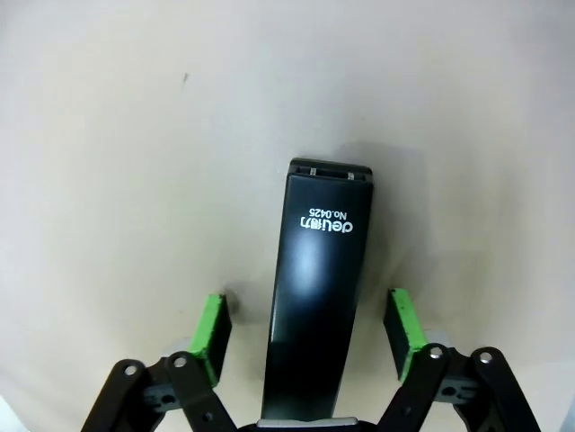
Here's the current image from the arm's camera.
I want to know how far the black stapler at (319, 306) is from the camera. 0.111 m
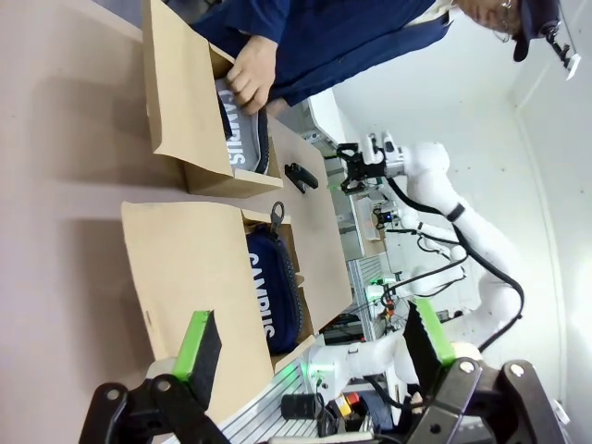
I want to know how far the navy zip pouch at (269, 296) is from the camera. 0.559 m
